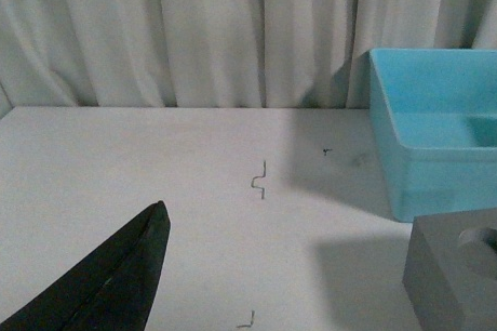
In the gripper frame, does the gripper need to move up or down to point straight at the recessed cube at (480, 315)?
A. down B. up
A
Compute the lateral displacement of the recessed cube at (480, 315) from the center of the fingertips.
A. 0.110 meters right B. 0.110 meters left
A
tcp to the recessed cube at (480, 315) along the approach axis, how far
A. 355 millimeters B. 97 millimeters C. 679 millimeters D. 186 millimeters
B
